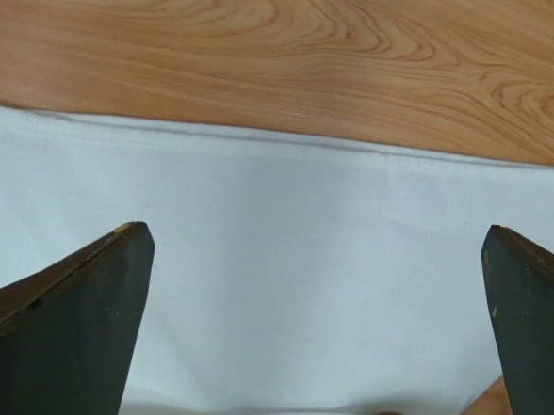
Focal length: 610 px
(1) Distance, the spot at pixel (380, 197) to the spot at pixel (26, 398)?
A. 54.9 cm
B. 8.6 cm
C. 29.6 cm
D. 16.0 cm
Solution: C.
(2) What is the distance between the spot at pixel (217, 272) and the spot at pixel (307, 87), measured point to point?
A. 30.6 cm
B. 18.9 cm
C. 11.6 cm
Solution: C.
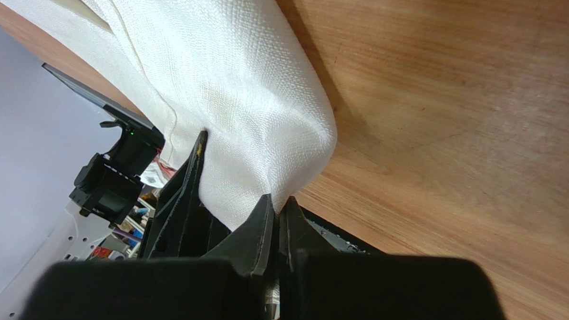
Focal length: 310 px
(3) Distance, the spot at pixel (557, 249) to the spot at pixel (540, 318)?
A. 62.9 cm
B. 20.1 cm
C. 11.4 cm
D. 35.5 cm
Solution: C.
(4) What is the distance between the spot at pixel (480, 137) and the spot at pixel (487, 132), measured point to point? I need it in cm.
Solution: 0.3 cm
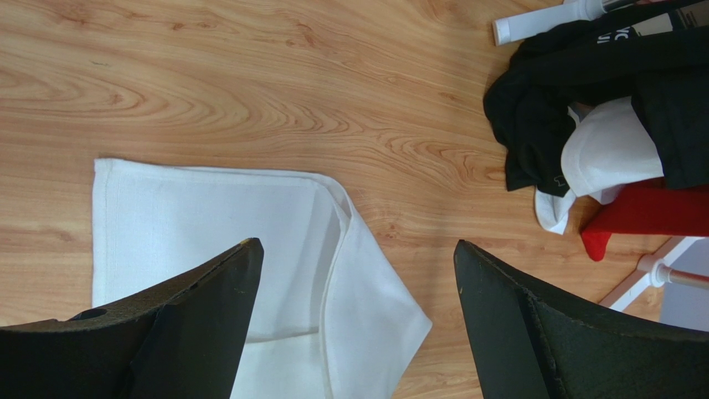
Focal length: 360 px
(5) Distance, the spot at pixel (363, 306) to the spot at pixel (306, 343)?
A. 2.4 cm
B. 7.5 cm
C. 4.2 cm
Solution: B.
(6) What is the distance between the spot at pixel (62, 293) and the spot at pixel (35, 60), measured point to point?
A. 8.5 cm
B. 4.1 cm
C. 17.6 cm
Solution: C.
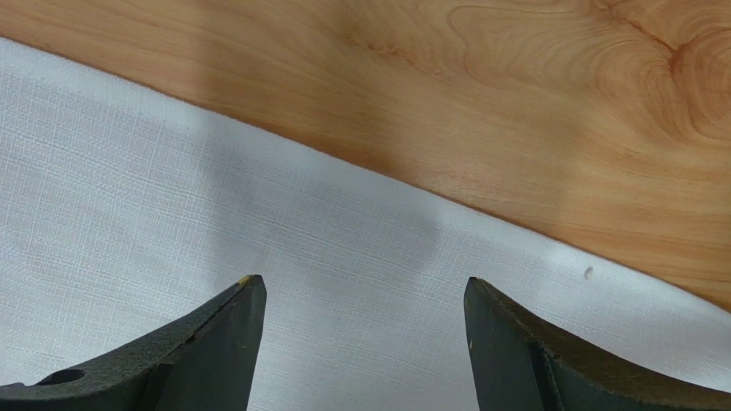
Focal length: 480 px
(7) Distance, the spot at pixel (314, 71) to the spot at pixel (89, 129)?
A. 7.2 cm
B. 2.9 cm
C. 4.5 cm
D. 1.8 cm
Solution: A.
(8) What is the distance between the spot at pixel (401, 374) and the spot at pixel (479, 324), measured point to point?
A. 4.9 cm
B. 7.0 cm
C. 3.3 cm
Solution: B.
